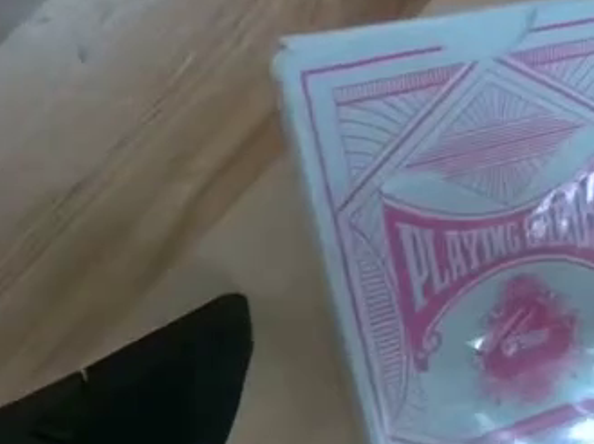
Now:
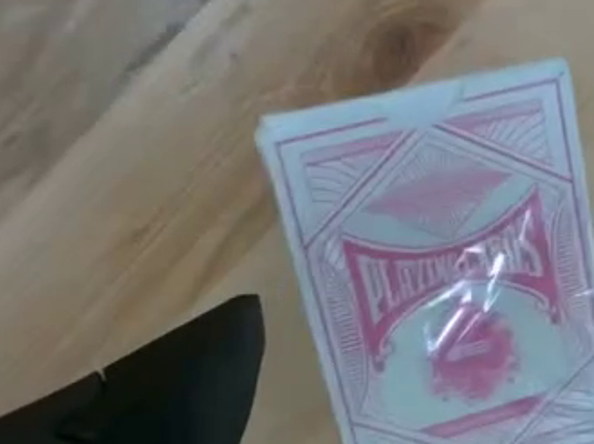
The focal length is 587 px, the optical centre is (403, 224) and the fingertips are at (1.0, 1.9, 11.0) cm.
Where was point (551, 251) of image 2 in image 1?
out of view
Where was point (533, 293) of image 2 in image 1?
out of view
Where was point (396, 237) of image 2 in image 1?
[447, 201]
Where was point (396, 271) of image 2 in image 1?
[445, 244]
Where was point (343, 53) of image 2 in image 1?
out of view
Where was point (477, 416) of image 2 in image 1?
[532, 420]
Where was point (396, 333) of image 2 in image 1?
[443, 321]
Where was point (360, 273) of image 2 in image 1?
[402, 246]
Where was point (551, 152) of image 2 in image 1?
out of view
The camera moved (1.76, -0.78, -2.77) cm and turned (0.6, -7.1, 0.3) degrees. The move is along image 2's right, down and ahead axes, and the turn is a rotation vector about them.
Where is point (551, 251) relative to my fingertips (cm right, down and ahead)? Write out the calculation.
Same point in image 1: out of view, so can't triangulate
Estimated depth ~ 12.7 cm
Right of the camera = (x - centre x) * depth / focal length = (551 - 403) * 12.7 / 587 = 3.2 cm
Down from the camera = (y - centre y) * depth / focal length = (251 - 224) * 12.7 / 587 = 0.6 cm
From the fingertips = (right, down, depth) - fingertips = (3.2, 0.6, 12.7) - (1.0, 1.9, 11.0) = (2.2, -1.3, 1.7) cm
Would the fingertips close on that exact spot? no
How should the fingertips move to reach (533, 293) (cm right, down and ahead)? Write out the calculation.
Same point in image 1: out of view, so can't triangulate
Estimated depth ~ 12.8 cm
Right of the camera = (x - centre x) * depth / focal length = (533 - 403) * 12.8 / 587 = 2.8 cm
Down from the camera = (y - centre y) * depth / focal length = (293 - 224) * 12.8 / 587 = 1.5 cm
From the fingertips = (right, down, depth) - fingertips = (2.8, 1.5, 12.8) - (1.0, 1.9, 11.0) = (1.8, -0.4, 1.8) cm
Would the fingertips close on that exact spot? no
